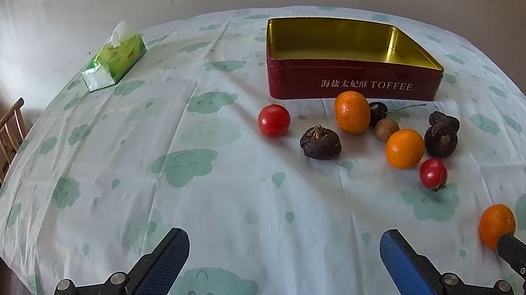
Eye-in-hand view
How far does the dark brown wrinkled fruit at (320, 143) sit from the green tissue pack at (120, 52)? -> 430 millimetres.
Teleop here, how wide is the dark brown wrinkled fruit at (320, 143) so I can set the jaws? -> 35 millimetres.
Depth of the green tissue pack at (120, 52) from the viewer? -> 319 millimetres.
